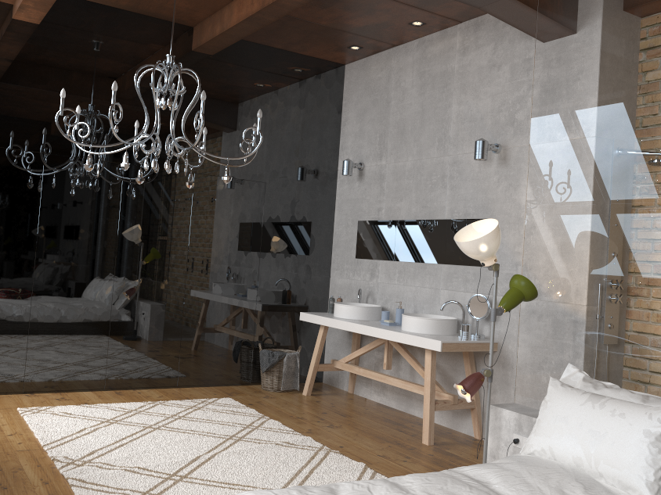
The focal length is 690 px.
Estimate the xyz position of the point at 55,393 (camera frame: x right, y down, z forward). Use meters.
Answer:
(-2.30, 1.23, 5.83)

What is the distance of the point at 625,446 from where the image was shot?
116 inches

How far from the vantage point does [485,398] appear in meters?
5.33

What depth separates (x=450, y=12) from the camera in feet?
18.4

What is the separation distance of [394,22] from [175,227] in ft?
8.79

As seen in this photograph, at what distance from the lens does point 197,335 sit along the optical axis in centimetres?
653

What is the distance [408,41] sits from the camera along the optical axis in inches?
252

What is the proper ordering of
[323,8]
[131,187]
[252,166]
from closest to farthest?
[323,8]
[131,187]
[252,166]

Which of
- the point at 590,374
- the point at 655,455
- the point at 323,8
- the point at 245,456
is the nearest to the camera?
the point at 655,455

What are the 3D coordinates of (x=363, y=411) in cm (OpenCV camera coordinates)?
(28, 141, 601)

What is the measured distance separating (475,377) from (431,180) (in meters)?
2.51

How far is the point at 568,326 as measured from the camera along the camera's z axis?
396 centimetres

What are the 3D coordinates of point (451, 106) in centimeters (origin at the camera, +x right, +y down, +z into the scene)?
(103, -120, 587)

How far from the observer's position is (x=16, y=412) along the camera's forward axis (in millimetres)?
5120

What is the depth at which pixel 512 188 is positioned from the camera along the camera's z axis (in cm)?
523

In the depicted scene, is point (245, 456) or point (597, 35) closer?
point (597, 35)

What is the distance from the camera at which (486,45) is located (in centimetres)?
556

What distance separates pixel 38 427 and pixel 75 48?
3.14 m

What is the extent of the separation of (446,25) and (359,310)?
258cm

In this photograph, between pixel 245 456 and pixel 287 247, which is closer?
pixel 245 456

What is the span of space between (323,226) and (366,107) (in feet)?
4.25

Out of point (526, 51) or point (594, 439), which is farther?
point (526, 51)

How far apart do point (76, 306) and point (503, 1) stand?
417 cm
